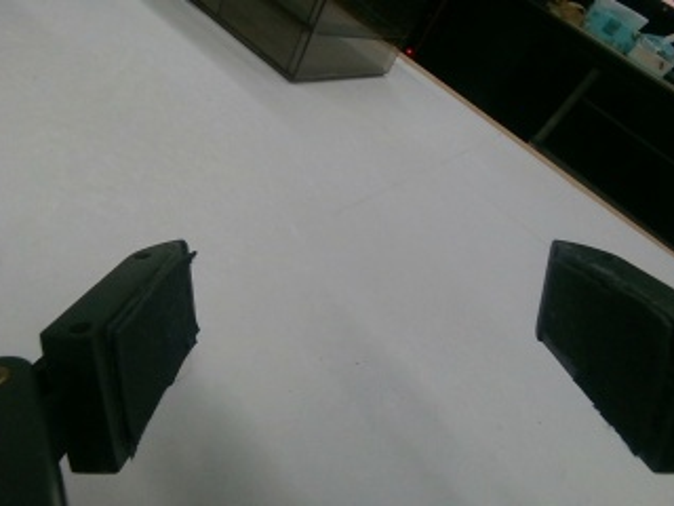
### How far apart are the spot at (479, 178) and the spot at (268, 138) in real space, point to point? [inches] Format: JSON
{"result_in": 6.5}

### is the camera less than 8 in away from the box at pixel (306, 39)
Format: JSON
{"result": false}

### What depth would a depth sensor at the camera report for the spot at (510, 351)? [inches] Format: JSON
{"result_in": 8.2}

